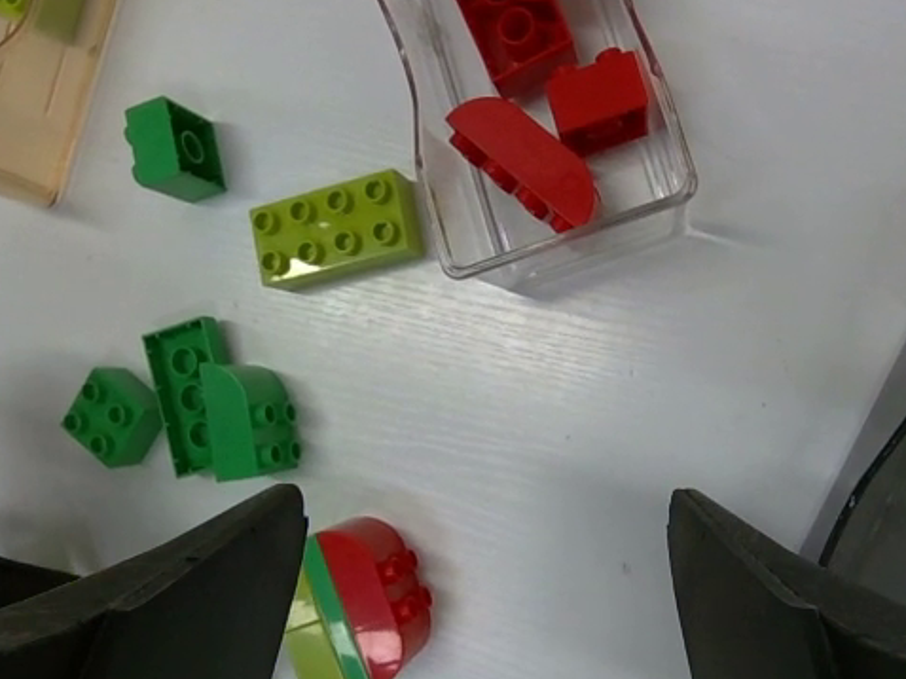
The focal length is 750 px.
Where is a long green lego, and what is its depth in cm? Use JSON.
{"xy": [253, 416], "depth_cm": 28.8}
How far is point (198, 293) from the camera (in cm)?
32.2
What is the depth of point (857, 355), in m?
0.263
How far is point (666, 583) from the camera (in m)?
0.282
